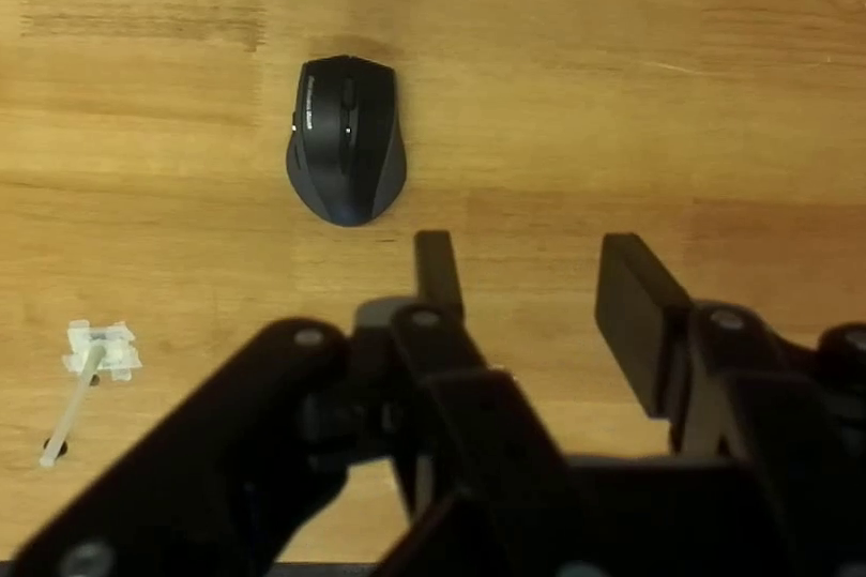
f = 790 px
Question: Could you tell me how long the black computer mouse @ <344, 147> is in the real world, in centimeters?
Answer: 10.3

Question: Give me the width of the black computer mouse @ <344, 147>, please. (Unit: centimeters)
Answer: 6.5

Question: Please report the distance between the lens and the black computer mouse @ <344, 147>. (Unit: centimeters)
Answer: 45.0

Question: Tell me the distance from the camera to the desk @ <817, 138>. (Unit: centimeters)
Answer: 49.1

